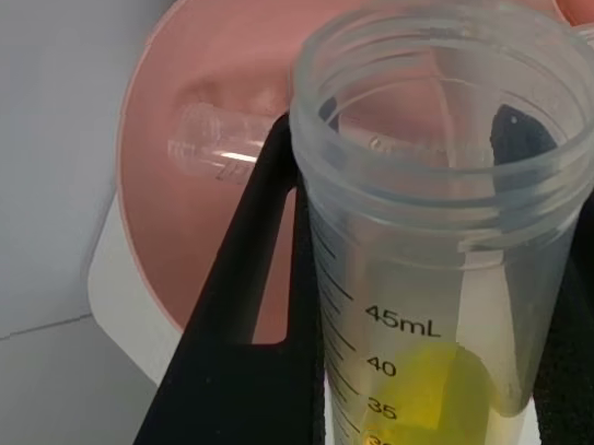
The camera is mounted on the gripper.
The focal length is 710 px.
What's the range from the camera to the surface at column 46, row 317? Answer: Roughly 42.6 cm.
please estimate depth for the point seen at column 196, row 82 Answer: Roughly 29.8 cm.
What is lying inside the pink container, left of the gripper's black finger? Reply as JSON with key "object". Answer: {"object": "clear plastic tube"}
Depth estimate for the surface at column 43, row 391, please. Answer: Roughly 45.6 cm.
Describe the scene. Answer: A black gripper holds an open, clear plastic tube with printed volume marks and something yellow showing in its lower part. Behind it is a round pink container with another clear tube lying inside. The surface around it is pale grey and white.
